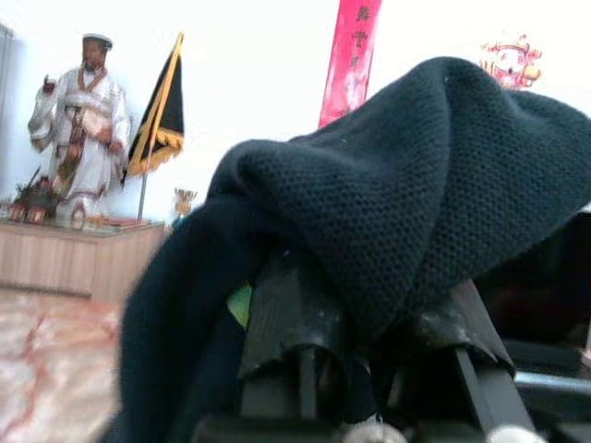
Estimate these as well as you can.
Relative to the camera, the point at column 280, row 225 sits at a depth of 7 cm.
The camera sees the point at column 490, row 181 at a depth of 6 cm.
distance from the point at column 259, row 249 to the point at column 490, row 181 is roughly 4 cm
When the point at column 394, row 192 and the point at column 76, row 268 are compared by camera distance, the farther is the point at column 76, row 268.
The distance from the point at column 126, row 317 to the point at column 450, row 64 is 8 cm.
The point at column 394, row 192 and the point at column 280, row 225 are 2 cm apart.
